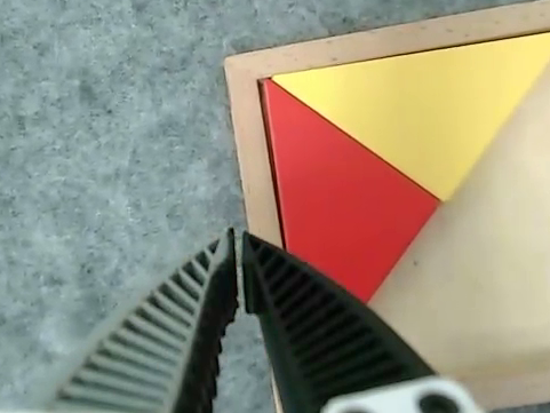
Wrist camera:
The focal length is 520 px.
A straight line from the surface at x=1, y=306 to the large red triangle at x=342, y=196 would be 4.6 inches long.
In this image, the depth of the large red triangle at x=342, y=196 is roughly 6.3 inches.
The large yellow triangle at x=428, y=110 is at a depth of 6.3 inches.
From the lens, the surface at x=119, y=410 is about 3.1 inches away.
